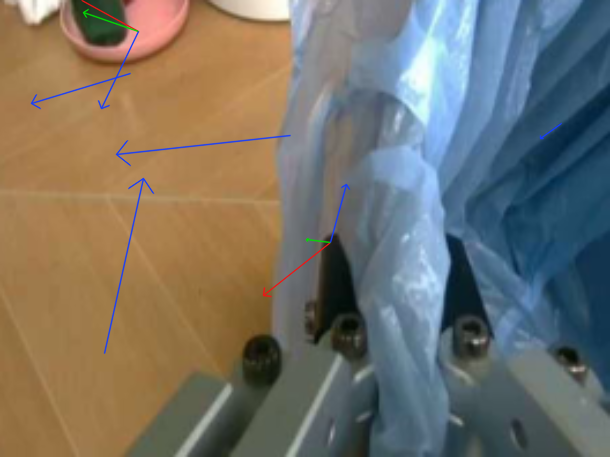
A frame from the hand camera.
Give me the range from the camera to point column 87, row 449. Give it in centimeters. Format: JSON {"value_cm": 47.7}
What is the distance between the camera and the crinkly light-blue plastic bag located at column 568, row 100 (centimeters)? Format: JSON {"value_cm": 20.5}
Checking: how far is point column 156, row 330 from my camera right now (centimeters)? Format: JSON {"value_cm": 53.7}
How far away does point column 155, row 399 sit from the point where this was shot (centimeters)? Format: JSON {"value_cm": 49.8}
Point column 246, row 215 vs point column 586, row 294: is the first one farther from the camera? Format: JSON {"value": true}
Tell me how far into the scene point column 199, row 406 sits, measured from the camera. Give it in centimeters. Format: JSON {"value_cm": 8.2}
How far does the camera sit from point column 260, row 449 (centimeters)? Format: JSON {"value_cm": 7.1}
